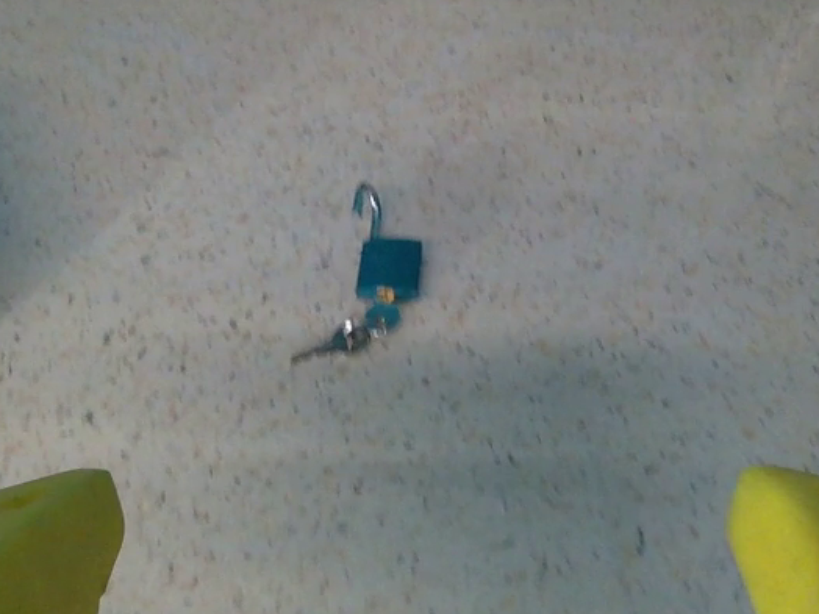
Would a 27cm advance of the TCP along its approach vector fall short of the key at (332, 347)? no
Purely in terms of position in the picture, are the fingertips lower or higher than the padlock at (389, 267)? lower
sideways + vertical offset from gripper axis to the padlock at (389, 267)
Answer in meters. left: 0.011, down: 0.032
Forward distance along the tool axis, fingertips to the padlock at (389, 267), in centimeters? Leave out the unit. 14.7
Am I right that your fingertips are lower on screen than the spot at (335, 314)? yes
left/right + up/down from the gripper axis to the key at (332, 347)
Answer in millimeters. left: 33, down: 55
